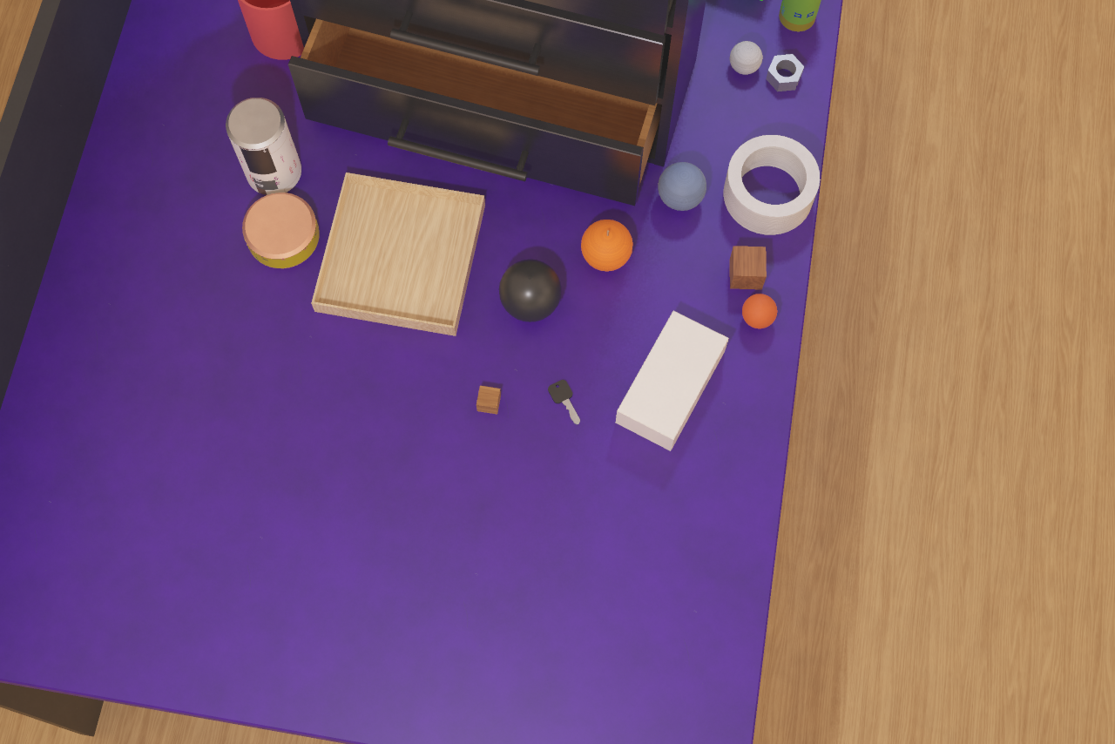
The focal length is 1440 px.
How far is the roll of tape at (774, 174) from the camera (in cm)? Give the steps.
True size ~ 11.6 cm
Endpoints: (755, 232), (786, 138)
Size in the image = sqrt((786 - 755)**2 + (232 - 138)**2) = 99 px
Distance = focal length * true size / size in the image = 1440 * 11.6 / 99 = 168.7 cm
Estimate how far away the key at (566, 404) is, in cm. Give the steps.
True size ~ 5.4 cm
Endpoints: (555, 382), (576, 424)
Size in the image = sqrt((576 - 555)**2 + (424 - 382)**2) = 47 px
Distance = focal length * true size / size in the image = 1440 * 5.4 / 47 = 165.4 cm
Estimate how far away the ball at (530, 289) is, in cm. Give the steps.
True size ~ 6.9 cm
Endpoints: (508, 312), (552, 268)
Size in the image = sqrt((552 - 508)**2 + (312 - 268)**2) = 62 px
Distance = focal length * true size / size in the image = 1440 * 6.9 / 62 = 160.3 cm
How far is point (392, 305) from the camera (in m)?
1.658
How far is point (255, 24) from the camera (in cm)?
171.2
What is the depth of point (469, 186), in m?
1.714
